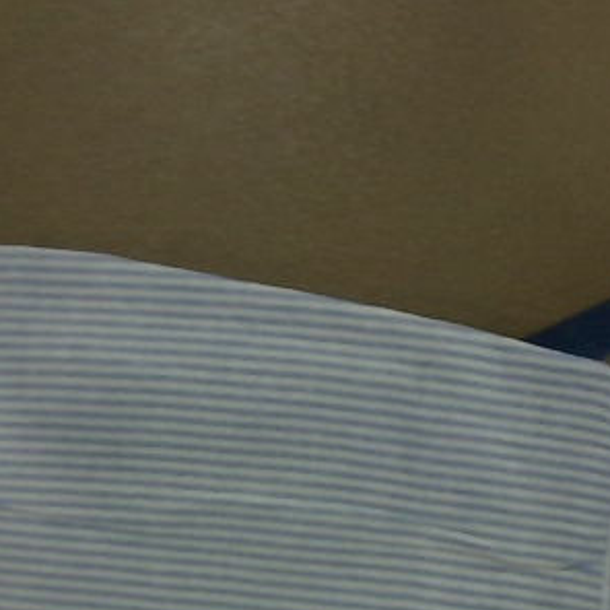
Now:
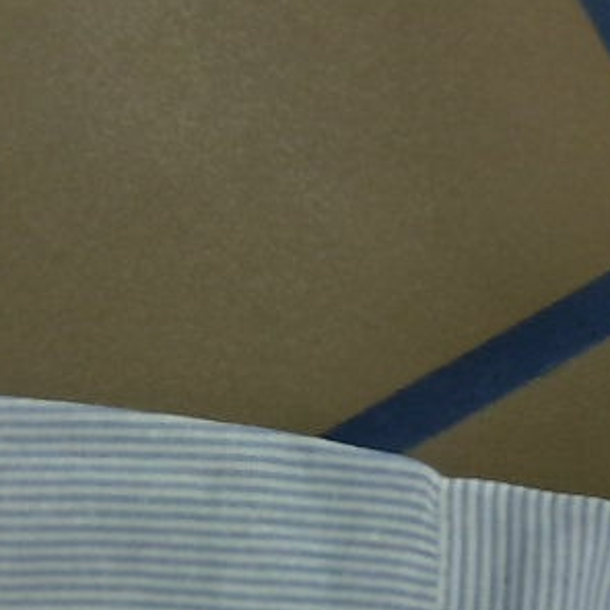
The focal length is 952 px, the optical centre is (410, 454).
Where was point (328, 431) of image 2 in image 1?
[524, 337]
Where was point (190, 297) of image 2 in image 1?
[410, 206]
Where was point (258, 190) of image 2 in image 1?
[480, 114]
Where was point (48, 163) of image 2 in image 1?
[292, 74]
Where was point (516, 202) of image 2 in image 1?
out of view
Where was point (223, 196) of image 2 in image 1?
[447, 117]
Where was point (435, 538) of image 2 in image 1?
out of view
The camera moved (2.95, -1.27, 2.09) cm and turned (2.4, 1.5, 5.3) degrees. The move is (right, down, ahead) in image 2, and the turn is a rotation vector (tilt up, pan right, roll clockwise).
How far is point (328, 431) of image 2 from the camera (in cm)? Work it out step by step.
In image 1: (524, 337)
Lens distortion: small
Corrected for the turn = (524, 337) rotated by (-2.4, -1.5, -5.3) degrees = (489, 369)
Shift in x = 489 - 328 = 161 px
Pixels from centre = 489 - 410 = 79 px
Depth = (focal length * move right - pixels from centre * move ahead) / shift = (952 * 2.95 - 79 * 2.09) / 161 = (2808.4 - 165.11) / 161 = 2643.29 / 161 = 16.4 cm
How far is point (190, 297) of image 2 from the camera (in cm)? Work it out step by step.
In image 1: (410, 206)
Lens distortion: small
Corrected for the turn = (410, 206) rotated by (-2.4, -1.5, -5.3) degrees = (364, 250)
Shift in x = 364 - 190 = 174 px
Pixels from centre = 364 - 410 = -46 px
Depth = (focal length * move right - pixels from centre * move ahead) / shift = (952 * 2.95 - (-46) * 2.09) / 174 = (2808.4 - (-96.14)) / 174 = 2904.54 / 174 = 16.7 cm
